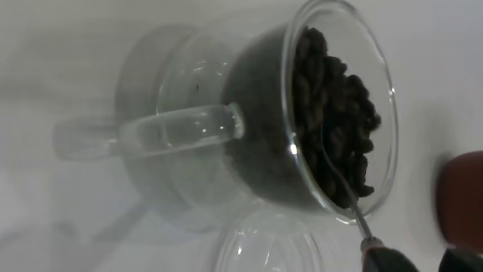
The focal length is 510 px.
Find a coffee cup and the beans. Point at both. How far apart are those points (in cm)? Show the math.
Coffee cup: at (223, 122), depth ~ 17.9 cm
Beans: at (336, 122), depth ~ 21.3 cm
Offset in the image plane ~ 4.7 cm
Depth offset = 21.3 - 17.9 = 3.4 cm
Distance = sqrt(offset in the image plane**2 + depth offset**2) = sqrt(4.7**2 + 3.4**2) = 5.8 cm
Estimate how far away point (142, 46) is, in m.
0.238
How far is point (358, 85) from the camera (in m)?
0.229
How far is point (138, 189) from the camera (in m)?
0.227
